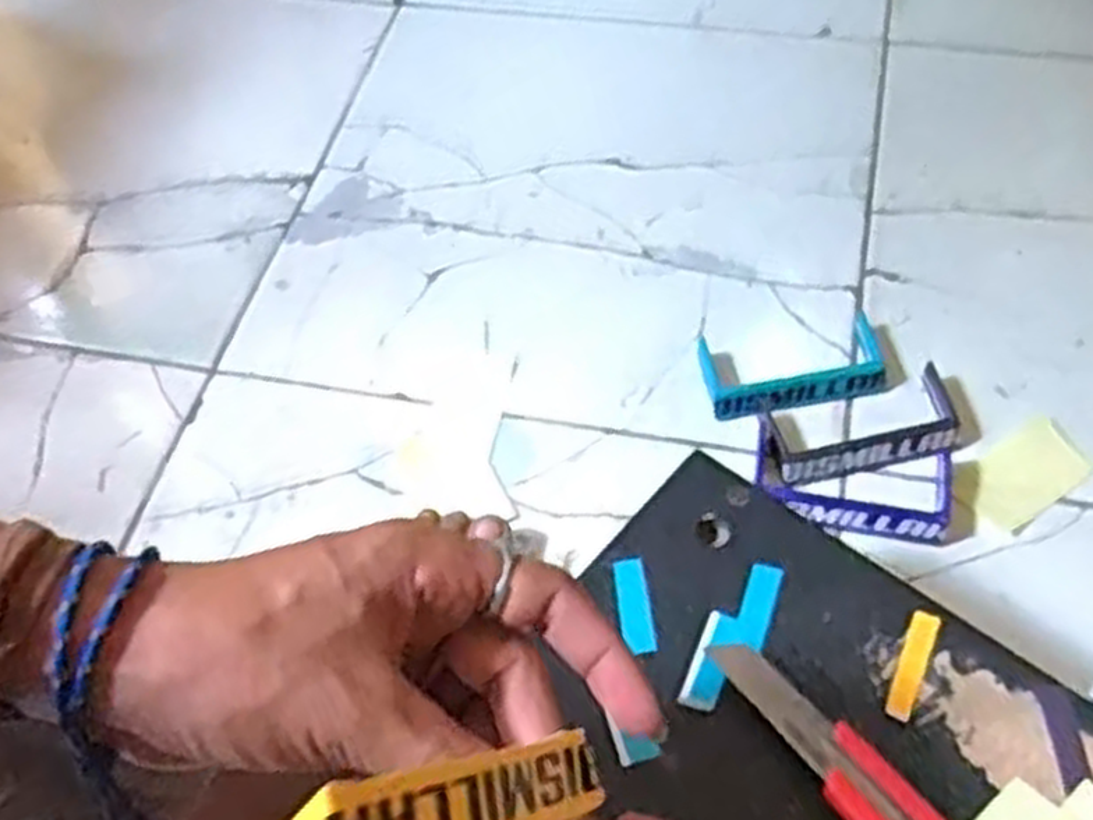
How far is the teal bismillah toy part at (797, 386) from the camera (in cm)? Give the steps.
Endpoints: (703, 381), (882, 350)
Real size ≈ 11.1 cm
Size in pixels = √((882 - 703)² + (381 - 350)²) = 182 px
Focal length ≈ 1110 px
Distance = focal length · real size / size in pixels = 1110 · 11.1 / 182 = 67.7 cm
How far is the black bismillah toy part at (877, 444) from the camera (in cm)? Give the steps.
Endpoints: (770, 458), (951, 400)
Real size ≈ 11.1 cm
Size in pixels = √((951 - 770)² + (458 - 400)²) = 190 px
Distance = focal length · real size / size in pixels = 1110 · 11.1 / 190 = 64.8 cm
